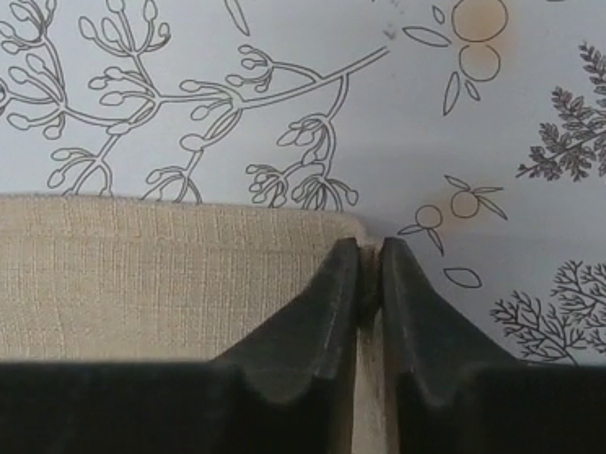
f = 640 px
For this image, is the spot at pixel (194, 205) less than 10 cm away from the camera? True or false? False.
Depth of the spot at pixel (88, 166) from the viewer? 16.0 cm.
Tell me the distance from the viewpoint to the spot at pixel (305, 117). 15.0 cm.
What distance separates the spot at pixel (83, 46) from the camera? 15.5 cm.
i need the depth for the spot at pixel (432, 67) 14.3 cm.
distance camera the spot at pixel (526, 179) 14.5 cm.
